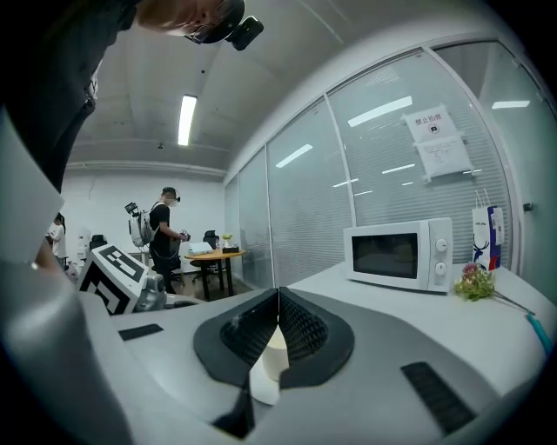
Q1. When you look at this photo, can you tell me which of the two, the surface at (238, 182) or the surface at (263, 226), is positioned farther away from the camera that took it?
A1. the surface at (238, 182)

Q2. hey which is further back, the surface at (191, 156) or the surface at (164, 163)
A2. the surface at (191, 156)

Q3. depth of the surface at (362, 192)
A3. approximately 2.7 feet

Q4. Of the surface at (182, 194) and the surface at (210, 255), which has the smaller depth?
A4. the surface at (210, 255)

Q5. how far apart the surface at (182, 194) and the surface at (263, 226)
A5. approximately 8.1 feet

